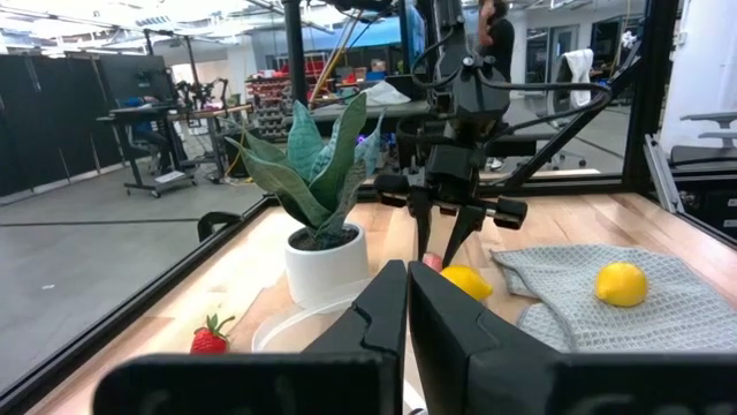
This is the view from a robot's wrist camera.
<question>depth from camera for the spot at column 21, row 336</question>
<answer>approximately 1.76 metres</answer>
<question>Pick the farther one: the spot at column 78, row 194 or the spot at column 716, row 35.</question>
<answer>the spot at column 78, row 194</answer>
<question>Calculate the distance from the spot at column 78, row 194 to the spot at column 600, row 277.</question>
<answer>approximately 4.91 metres</answer>
